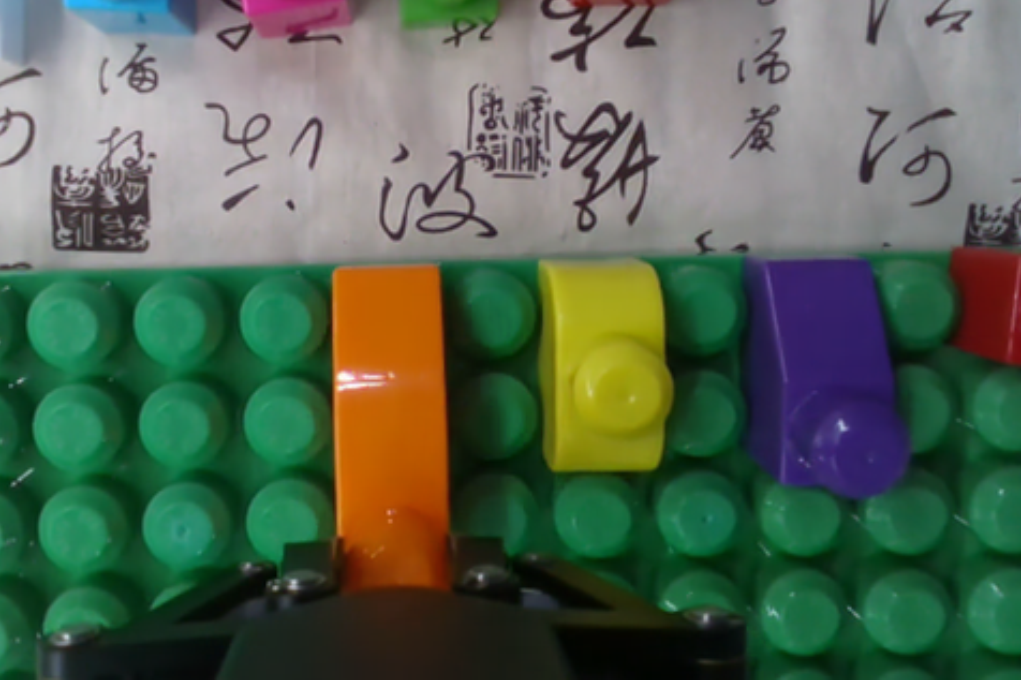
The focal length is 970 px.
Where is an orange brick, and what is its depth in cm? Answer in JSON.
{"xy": [387, 297], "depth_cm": 24.3}
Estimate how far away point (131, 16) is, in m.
0.29
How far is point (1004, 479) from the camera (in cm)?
29.7
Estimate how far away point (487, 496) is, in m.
0.29
